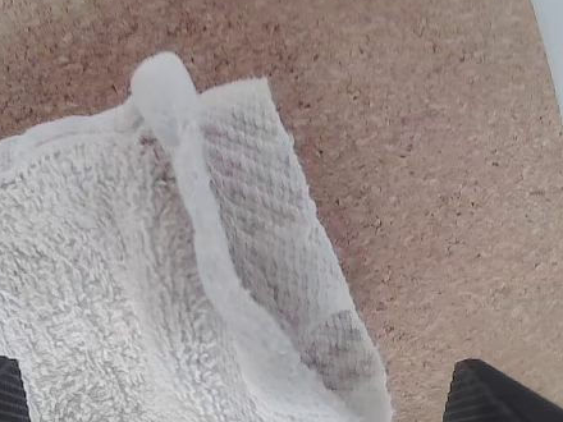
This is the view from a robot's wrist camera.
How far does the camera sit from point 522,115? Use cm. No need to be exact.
15 cm

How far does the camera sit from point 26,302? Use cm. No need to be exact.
14 cm

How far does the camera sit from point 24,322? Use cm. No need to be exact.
14 cm

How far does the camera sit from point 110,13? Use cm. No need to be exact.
14 cm

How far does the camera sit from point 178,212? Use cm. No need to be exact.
13 cm

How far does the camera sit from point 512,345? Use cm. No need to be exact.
15 cm

